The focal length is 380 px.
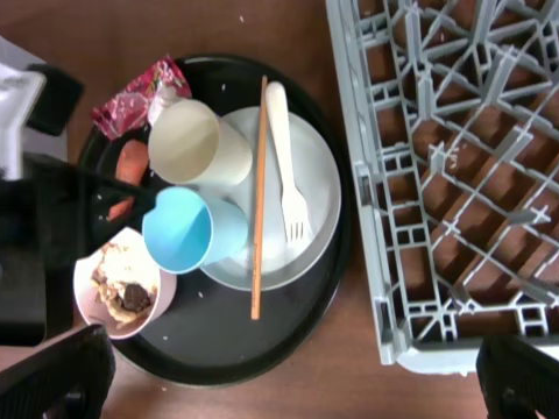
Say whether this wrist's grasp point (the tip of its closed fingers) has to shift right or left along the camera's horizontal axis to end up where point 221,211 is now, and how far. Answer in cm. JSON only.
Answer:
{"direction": "left", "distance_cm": 5.5}

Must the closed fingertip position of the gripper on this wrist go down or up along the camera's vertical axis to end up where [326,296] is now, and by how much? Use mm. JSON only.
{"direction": "down", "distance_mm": 49}

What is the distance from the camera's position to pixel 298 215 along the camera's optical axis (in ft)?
1.272

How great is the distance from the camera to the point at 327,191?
0.375 metres

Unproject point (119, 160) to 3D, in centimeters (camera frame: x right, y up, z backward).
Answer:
(-18.6, 5.8, -44.4)

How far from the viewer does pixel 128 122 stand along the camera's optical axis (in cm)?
47.0

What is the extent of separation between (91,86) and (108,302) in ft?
0.960

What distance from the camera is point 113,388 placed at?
1.543 ft

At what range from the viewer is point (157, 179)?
18.12 inches

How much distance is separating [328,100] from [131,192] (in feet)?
0.698

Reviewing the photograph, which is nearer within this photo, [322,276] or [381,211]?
[381,211]

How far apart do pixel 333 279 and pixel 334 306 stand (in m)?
0.034

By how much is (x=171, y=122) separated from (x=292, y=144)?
119 mm

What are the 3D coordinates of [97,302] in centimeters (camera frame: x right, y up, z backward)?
(-20.9, -10.6, -43.9)

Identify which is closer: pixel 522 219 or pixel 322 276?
pixel 522 219

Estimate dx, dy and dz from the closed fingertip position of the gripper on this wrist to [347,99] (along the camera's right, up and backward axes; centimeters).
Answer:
(4.8, 11.6, -18.2)

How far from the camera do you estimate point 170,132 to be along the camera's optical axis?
1.157 ft

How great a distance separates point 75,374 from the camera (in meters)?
0.082

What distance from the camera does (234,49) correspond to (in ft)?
1.434

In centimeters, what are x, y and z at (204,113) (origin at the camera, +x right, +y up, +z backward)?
(-6.7, 8.6, -34.1)

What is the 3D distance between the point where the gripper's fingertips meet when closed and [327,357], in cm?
30.4

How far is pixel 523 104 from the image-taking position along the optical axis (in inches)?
12.34

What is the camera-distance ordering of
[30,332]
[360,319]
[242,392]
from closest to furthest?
[360,319] → [242,392] → [30,332]

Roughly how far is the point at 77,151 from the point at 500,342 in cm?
55.4

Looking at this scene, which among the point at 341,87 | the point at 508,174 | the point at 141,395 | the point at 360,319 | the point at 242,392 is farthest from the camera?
the point at 141,395

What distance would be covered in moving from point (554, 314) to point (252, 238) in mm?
280

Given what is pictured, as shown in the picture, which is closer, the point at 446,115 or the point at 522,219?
the point at 522,219
